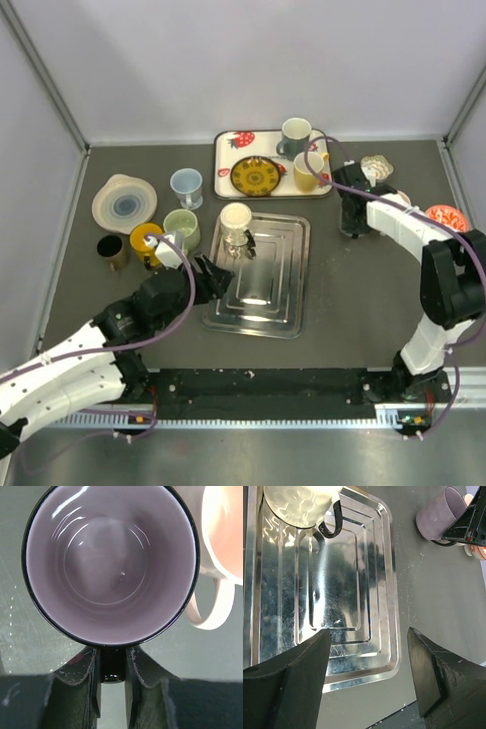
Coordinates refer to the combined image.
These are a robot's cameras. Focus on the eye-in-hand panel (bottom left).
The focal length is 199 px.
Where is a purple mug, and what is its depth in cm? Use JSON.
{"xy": [110, 561], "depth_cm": 13.9}
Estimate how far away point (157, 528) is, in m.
0.114
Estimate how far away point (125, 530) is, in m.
0.133
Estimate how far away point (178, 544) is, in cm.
10.7
